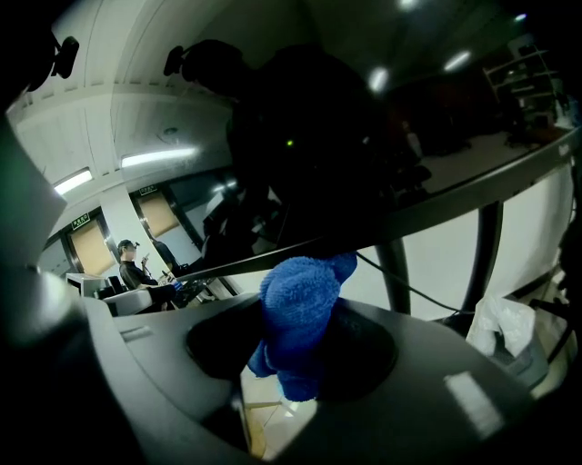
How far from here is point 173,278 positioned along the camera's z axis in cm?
123.7

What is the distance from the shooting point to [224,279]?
4.105 feet

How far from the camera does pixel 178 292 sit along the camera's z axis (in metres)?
0.879
